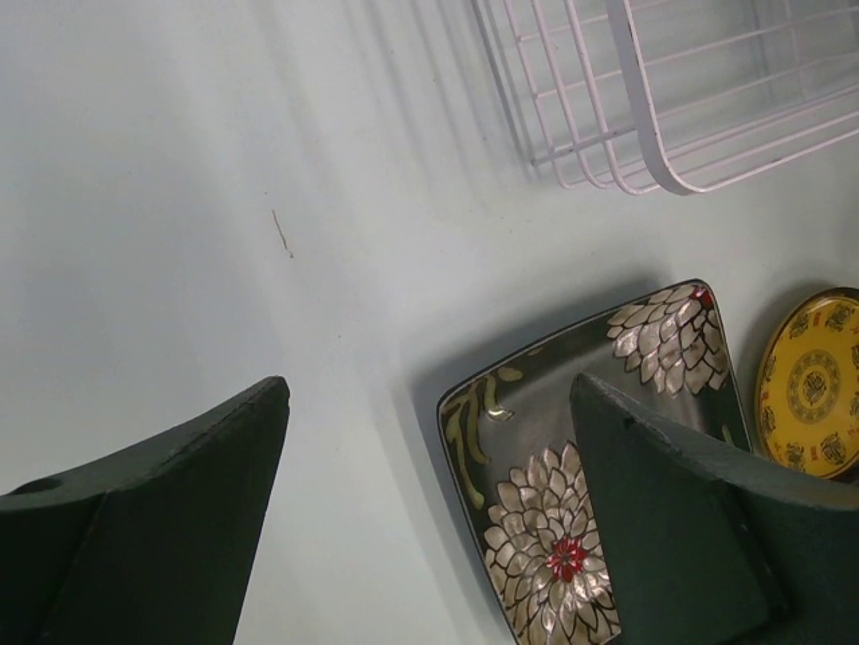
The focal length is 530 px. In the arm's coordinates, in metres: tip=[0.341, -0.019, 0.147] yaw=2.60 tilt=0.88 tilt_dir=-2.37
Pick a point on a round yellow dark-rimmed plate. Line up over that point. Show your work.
Round yellow dark-rimmed plate: pixel (807, 413)
Spot straight below the gripper: (354, 349)
Gap right in the picture ≈ 0.337 m
Gap up in the picture ≈ -0.058 m
Picture right, in the arm's axes = (cos(yaw), sin(yaw)) = (cos(2.60), sin(2.60)) = (-0.857, 0.516)
Picture up, in the arm's axes = (-sin(yaw), cos(yaw)) = (-0.516, -0.857)
Move = gap right × picture right + gap up × picture up = 0.337 × (-0.857, 0.516) + (-0.058) × (-0.516, -0.857) = (-0.259, 0.224) m
New position = tip + move = (0.341, -0.019) + (-0.259, 0.224) = (0.082, 0.205) m
Distance to move = √((-0.259)² + 0.224²) = 0.342 m
Lined up already (within 0.02 m)? 0.342 ≥ 0.02, so no
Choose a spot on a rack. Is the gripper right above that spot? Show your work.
Rack: pixel (687, 97)
Spot straight below the gripper: (354, 349)
Gap right in the picture ≈ 0.213 m
Gap up in the picture ≈ 0.155 m
Picture right, in the arm's axes = (cos(yaw), sin(yaw)) = (cos(2.60), sin(2.60)) = (-0.857, 0.516)
Picture up, in the arm's axes = (-sin(yaw), cos(yaw)) = (-0.516, -0.857)
Move = gap right × picture right + gap up × picture up = 0.213 × (-0.857, 0.516) + 0.155 × (-0.516, -0.857) = (-0.263, -0.023) m
New position = tip + move = (0.341, -0.019) + (-0.263, -0.023) = (0.078, -0.042) m
Distance to move = √((-0.263)² + (-0.023)²) = 0.264 m
Lined up (within 0.02 m)? 0.264 ≥ 0.02, so no
